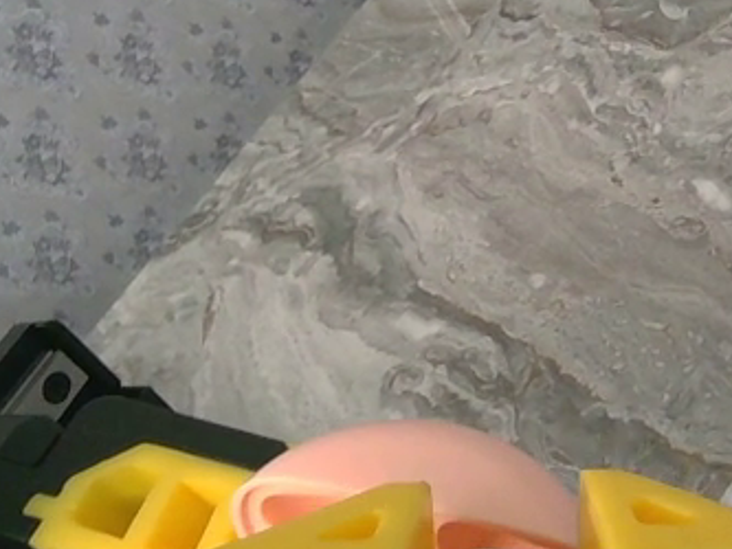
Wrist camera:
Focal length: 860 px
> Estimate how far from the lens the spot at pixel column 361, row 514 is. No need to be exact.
9 cm.
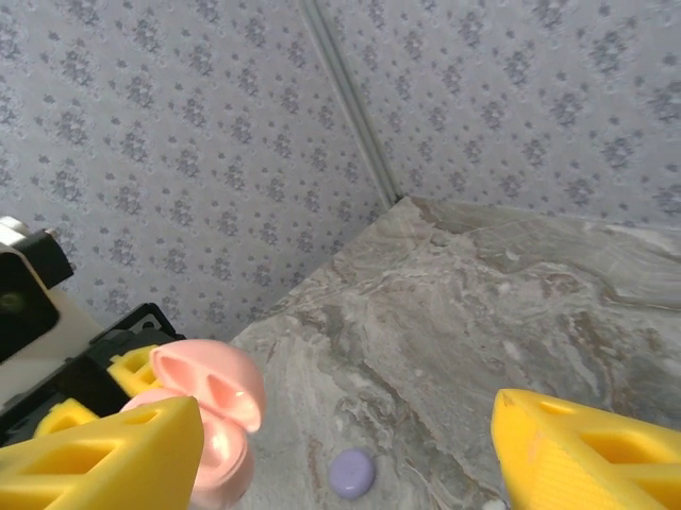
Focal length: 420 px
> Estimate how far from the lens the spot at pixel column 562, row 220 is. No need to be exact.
63 cm.
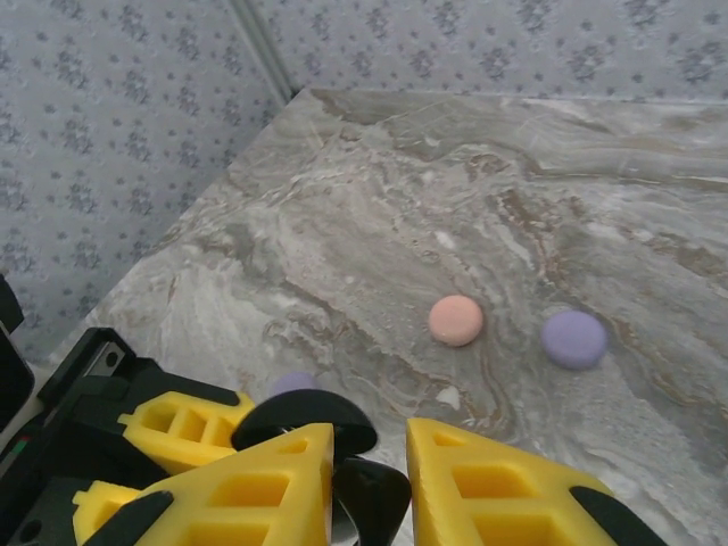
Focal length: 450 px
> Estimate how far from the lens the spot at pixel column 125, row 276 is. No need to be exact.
66 cm.
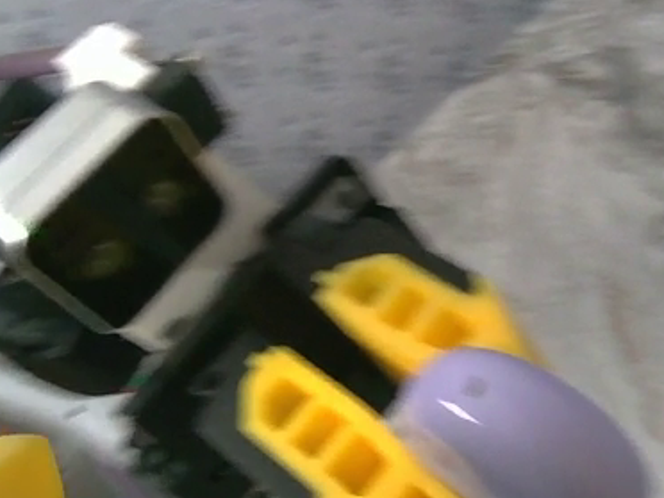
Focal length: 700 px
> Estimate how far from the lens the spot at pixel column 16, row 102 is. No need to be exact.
22 cm.
